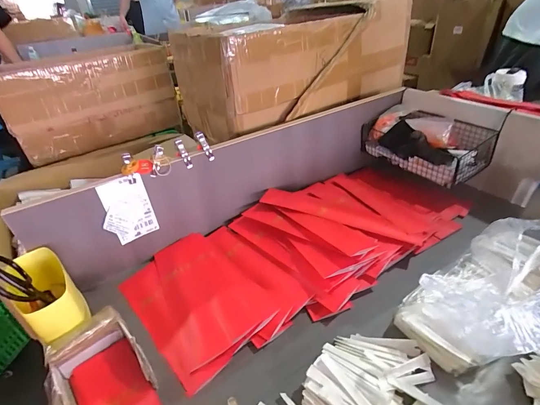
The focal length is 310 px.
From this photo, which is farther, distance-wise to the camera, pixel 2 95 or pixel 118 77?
pixel 118 77

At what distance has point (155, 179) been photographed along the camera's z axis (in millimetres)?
589

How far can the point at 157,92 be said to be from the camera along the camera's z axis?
3.692 feet

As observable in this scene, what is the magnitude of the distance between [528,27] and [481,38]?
0.437m

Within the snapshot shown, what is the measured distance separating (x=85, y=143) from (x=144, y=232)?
669mm

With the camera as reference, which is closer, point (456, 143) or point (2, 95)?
point (456, 143)

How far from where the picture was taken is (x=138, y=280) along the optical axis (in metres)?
0.607

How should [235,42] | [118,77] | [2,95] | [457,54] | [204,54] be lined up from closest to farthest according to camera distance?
1. [235,42]
2. [204,54]
3. [2,95]
4. [118,77]
5. [457,54]

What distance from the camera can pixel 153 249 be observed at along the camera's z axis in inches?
25.80

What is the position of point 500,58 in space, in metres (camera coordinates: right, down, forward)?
(0.944, -0.588, 1.283)

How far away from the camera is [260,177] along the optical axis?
2.409 feet

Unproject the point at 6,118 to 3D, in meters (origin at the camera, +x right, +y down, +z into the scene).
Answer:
(-0.778, -0.248, 0.924)

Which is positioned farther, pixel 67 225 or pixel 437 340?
pixel 67 225

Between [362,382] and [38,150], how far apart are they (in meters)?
1.087

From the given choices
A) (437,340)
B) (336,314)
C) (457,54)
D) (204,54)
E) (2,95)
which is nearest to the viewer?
(437,340)

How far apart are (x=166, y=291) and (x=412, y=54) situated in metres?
2.185

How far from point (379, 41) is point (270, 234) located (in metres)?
0.591

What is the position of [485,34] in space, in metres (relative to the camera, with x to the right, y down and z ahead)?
(1.072, -0.833, 1.554)

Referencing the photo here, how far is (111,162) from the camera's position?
38.02 inches

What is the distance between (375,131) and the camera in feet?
2.646

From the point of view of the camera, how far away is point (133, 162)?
56.1cm

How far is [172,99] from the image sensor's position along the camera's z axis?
3.849 ft

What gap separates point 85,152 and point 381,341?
108.5cm
